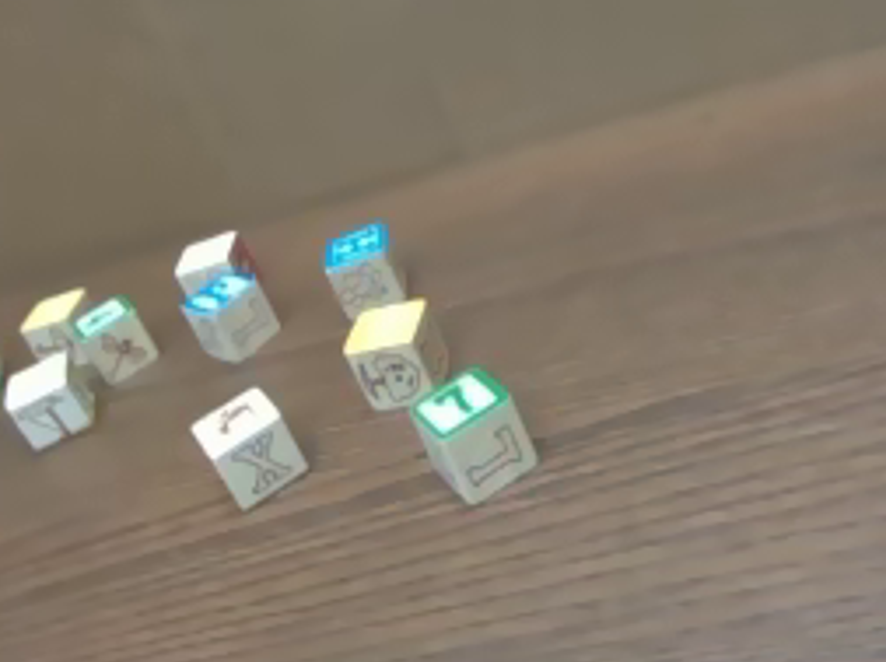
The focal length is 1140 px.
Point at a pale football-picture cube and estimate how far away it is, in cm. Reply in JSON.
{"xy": [246, 439], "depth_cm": 43.1}
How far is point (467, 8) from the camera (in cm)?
61.1
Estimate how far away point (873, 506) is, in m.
0.328
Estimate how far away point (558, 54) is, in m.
0.615
